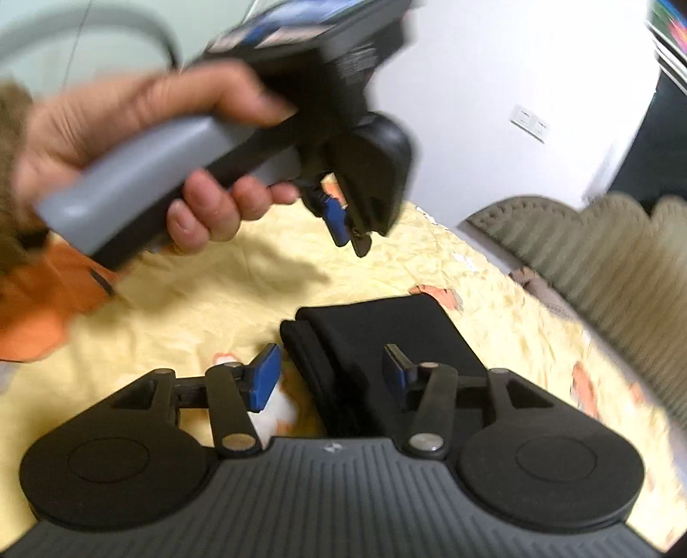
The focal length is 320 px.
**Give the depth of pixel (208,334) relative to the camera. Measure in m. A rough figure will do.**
0.21 m

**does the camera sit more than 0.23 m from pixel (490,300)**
yes

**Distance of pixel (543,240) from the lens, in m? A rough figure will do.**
1.14 m

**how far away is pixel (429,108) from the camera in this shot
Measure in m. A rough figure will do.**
1.30 m

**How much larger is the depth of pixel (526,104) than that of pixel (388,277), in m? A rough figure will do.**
0.65 m

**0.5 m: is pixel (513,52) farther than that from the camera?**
yes

